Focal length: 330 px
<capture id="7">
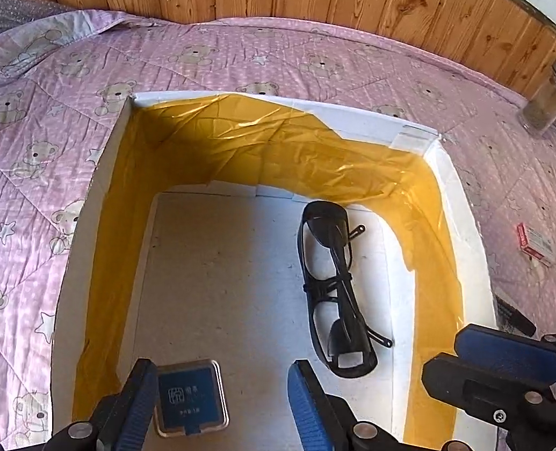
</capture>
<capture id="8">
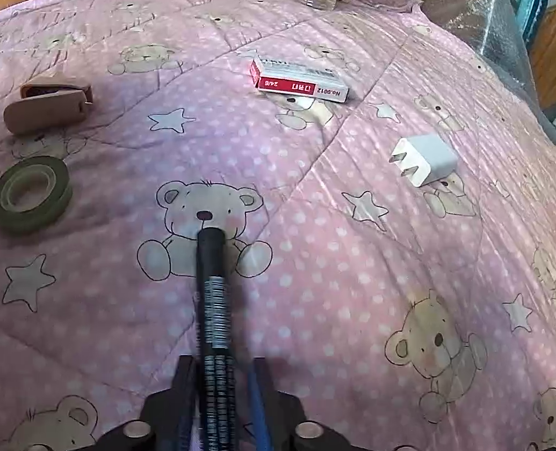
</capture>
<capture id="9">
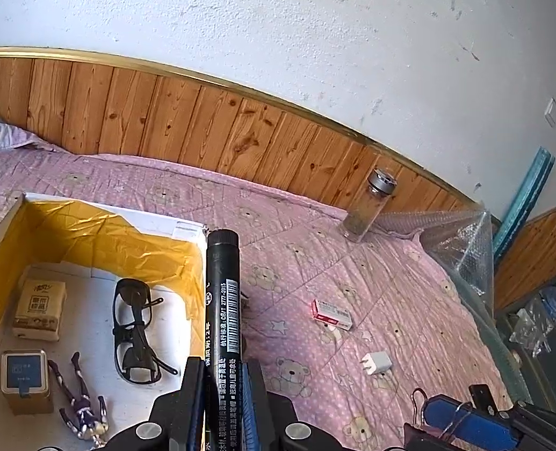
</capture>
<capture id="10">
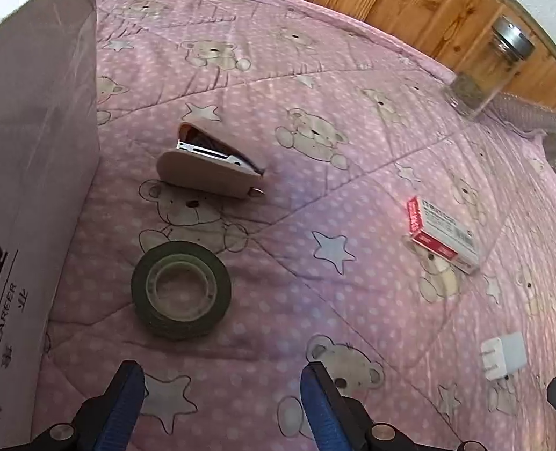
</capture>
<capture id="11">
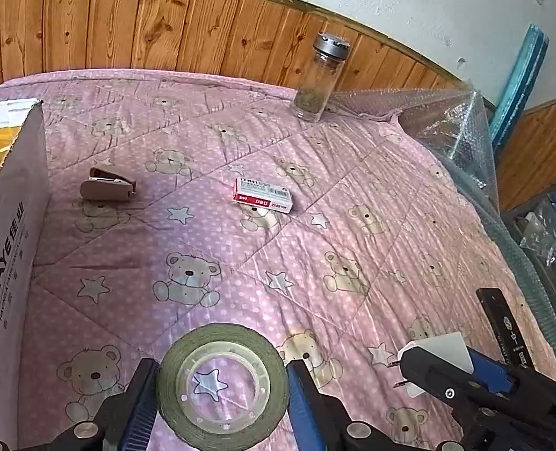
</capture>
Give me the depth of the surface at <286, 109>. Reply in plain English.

It's 66.4 centimetres away.

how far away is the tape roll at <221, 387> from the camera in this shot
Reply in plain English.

Estimated at 23.1 centimetres.

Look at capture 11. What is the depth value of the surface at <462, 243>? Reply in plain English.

Somewhere near 55.0 centimetres.

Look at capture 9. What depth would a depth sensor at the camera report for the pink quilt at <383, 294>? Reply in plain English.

Around 67.7 centimetres.

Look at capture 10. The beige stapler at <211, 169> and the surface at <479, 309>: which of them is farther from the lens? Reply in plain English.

The surface at <479, 309> sits farther back.

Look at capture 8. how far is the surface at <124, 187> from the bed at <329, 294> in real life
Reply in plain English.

~11.4 centimetres

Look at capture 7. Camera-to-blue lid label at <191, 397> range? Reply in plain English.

It's roughly 17.3 centimetres from the lens.

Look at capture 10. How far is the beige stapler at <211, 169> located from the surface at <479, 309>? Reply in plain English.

About 22.9 centimetres.

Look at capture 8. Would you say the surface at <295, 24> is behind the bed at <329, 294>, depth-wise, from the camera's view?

Yes

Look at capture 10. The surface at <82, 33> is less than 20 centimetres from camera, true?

Yes

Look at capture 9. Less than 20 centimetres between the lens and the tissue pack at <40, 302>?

No

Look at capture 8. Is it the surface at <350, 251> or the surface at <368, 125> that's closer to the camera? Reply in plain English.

Closer: the surface at <350, 251>

